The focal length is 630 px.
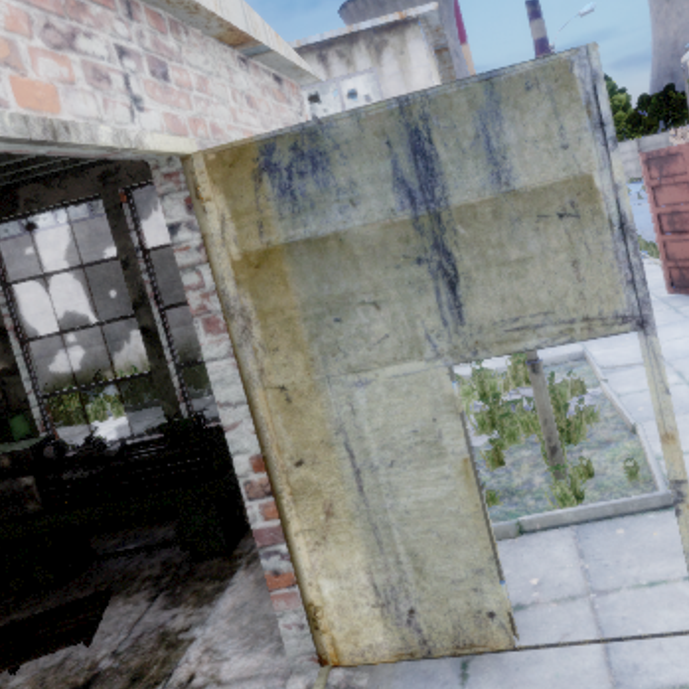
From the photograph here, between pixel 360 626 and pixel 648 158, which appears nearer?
pixel 360 626

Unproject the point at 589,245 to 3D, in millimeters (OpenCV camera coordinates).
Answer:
(1518, -615, 3702)

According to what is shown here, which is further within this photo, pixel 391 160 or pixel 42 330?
pixel 42 330

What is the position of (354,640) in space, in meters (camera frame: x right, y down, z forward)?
(0.11, 2.10, 4.97)

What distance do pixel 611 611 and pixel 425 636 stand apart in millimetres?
1402

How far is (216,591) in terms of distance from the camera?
22.1ft

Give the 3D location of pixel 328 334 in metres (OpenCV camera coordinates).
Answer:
(-0.09, -0.09, 4.38)

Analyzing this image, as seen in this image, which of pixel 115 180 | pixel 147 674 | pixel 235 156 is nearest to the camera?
pixel 235 156

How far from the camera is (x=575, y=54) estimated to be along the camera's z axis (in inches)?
134

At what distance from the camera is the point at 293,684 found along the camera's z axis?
5105 mm

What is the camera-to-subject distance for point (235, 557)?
7.25 metres

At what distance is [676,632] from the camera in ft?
13.9

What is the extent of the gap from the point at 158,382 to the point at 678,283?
32.8 feet

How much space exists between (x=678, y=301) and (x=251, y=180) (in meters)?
10.9

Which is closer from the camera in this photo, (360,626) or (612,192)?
(612,192)

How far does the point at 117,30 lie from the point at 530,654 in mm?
4949

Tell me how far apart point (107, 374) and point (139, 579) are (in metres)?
13.8

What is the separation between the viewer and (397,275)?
4121 millimetres

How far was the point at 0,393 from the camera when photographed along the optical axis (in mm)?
9094

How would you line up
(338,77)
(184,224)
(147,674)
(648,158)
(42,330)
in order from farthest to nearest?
(42,330) → (338,77) → (648,158) → (147,674) → (184,224)

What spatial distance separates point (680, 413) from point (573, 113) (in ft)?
17.4

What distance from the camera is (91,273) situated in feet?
64.3

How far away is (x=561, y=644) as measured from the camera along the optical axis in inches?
177
